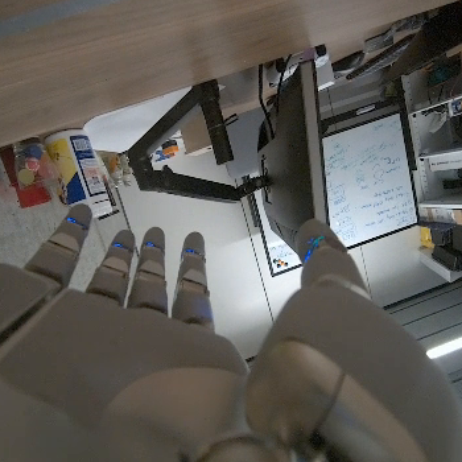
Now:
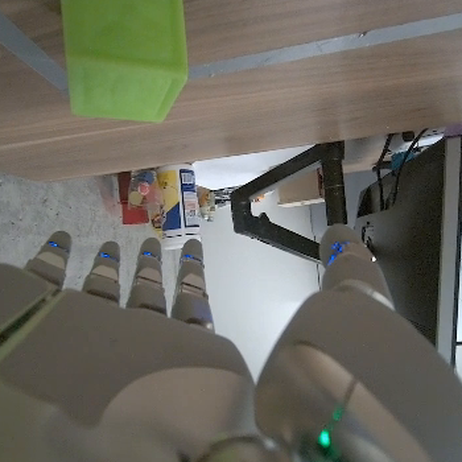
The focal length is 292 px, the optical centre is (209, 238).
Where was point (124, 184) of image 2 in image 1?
[10, 163]
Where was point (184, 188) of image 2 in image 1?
[79, 155]
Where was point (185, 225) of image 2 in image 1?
[90, 194]
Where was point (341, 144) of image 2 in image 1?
[213, 83]
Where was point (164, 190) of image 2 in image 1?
[57, 162]
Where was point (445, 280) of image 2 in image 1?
[316, 192]
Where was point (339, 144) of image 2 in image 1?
[212, 83]
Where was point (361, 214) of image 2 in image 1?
[259, 148]
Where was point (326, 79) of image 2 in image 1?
[156, 21]
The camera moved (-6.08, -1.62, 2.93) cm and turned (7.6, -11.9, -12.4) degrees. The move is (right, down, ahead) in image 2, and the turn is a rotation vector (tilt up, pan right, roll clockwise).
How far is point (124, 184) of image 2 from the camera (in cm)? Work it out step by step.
Match in image 1: (10, 163)
Lens distortion: small, but non-square pixels can throw off triangulation
Depth by eye ≈ 78.8 cm
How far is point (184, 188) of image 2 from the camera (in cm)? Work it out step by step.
Match in image 1: (79, 155)
Lens distortion: small, but non-square pixels can throw off triangulation
Depth by eye ≈ 77.4 cm
